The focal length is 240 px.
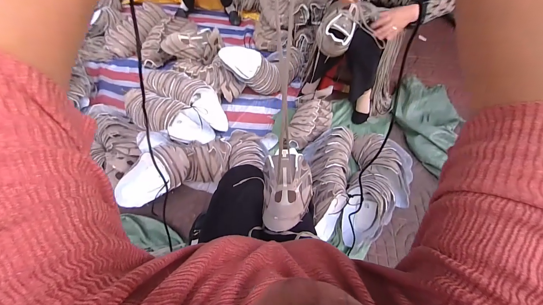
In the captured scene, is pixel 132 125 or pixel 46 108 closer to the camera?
pixel 46 108

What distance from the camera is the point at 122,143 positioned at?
1.021 meters

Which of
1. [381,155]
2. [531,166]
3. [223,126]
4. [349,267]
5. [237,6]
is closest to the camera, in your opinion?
[531,166]

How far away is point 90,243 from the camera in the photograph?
167 mm

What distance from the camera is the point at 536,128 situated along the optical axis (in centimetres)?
16.6

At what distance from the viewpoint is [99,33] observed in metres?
1.578

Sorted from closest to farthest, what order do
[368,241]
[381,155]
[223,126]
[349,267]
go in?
1. [349,267]
2. [368,241]
3. [381,155]
4. [223,126]

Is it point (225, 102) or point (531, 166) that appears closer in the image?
point (531, 166)

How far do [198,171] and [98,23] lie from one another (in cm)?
133.6

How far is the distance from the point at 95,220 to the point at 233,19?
2025 mm

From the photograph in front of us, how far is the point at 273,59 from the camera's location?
1.439m

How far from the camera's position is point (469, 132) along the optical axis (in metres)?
0.207

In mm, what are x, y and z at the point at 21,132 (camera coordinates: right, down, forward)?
(-166, -13, 158)

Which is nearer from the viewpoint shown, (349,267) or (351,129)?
(349,267)

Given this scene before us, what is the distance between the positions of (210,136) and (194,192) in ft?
1.042

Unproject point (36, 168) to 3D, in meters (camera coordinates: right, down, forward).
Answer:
(-0.156, 0.010, 0.158)

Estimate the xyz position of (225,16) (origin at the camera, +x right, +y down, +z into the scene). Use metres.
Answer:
(-0.375, -1.097, 1.919)

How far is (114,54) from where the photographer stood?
58.84 inches

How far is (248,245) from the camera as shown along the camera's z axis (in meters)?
0.320

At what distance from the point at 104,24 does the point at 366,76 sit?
5.515 ft

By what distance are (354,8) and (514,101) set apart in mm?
1046

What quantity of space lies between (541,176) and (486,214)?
0.041m

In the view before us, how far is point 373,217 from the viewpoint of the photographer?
933mm
